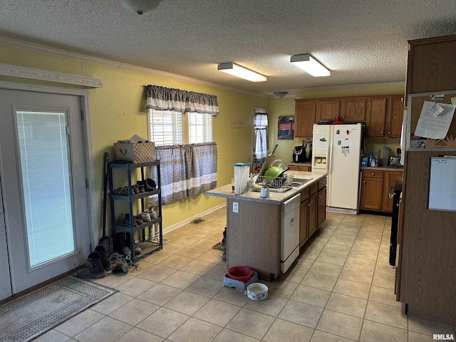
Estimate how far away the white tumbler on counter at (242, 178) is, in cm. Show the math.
Endpoints: (241, 162), (241, 194)
True size ≈ 33.5 cm
Size in the image = 194 − 162 = 32 px
Focal length ≈ 310 px
Distance = focal length × true size / size in the image = 310 × 33.5 / 32 = 324.5 cm
